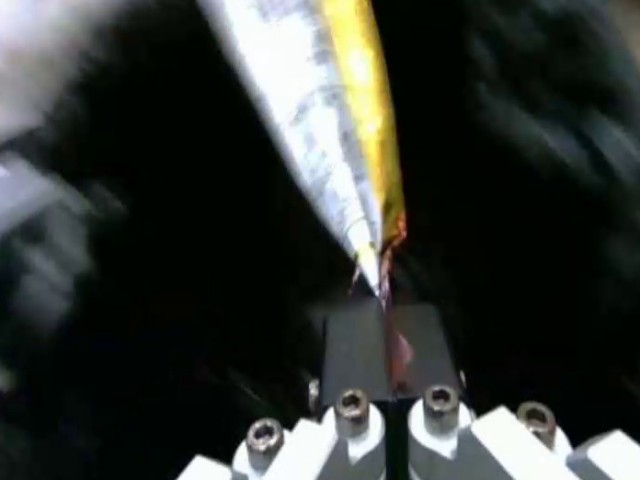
### Estimate depth: the surface at (44,0). (in cm) A rough figure will do. Digits only.
38

### Work out how far the surface at (44,0) is from the surface at (49,42). (in cm) A rough figure will do. Digits only.
3

### Please report the distance between the lens and the surface at (341,339). (in cm) A rough figure will do. Digits only.
11

### Estimate the distance between the camera and the surface at (49,42). (in cm) A rough figure will do. Digits only.
40

### Tell me the distance from the camera to the surface at (32,70). (in cm) A rough figure will do. Digits only.
40

### Tell me how far it is between the surface at (1,75) and the surface at (3,16). (in cm) A rough figure will do. Digits only.
4

### If I'm looking through this camera, how far away is the surface at (24,21) (cm)? A rough figure will do. Digits only.
38

